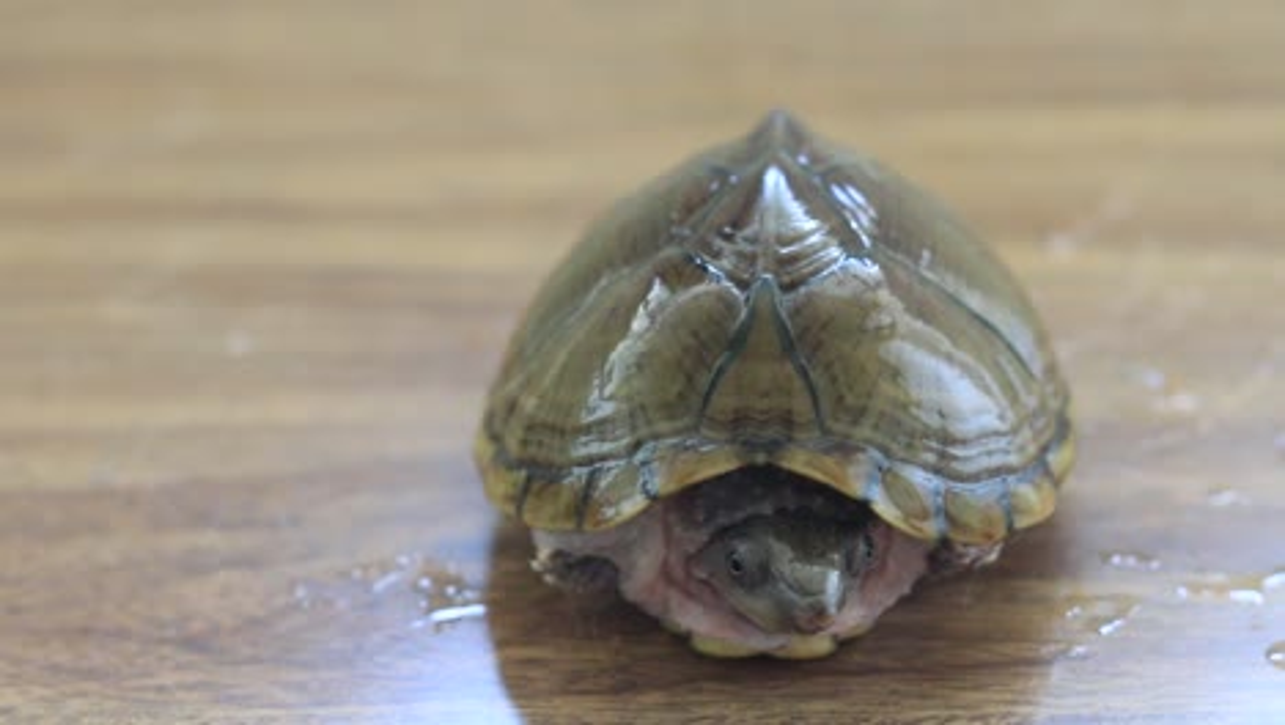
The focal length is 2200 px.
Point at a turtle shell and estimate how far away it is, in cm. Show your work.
Position in the image: (778, 352)
Endpoints: (509, 347), (1052, 358)
Apparent span = sqrt((1052 - 509)**2 + (358 - 347)**2) = 543 px
Actual span ~ 6.8 cm
Distance = focal length * actual span / apparent span = 2200 * 6.8 / 543 = 27.6 cm
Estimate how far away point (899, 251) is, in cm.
28.4
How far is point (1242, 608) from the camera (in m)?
0.286
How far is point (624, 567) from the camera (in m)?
0.281
